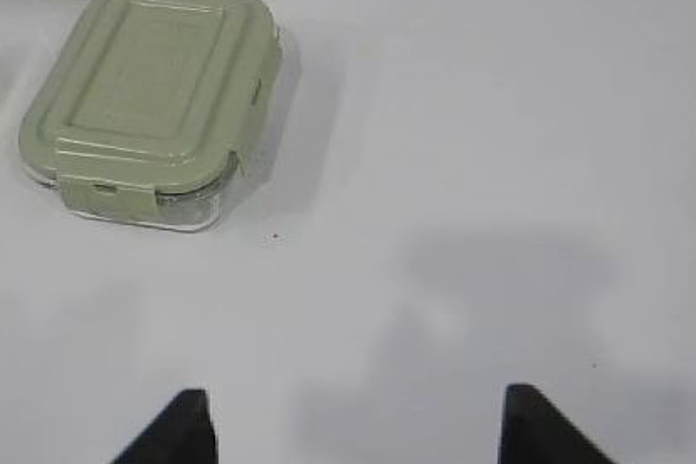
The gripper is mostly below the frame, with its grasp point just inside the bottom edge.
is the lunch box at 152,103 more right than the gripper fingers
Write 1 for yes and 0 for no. 0
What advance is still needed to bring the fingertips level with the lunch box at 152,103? about 301 mm
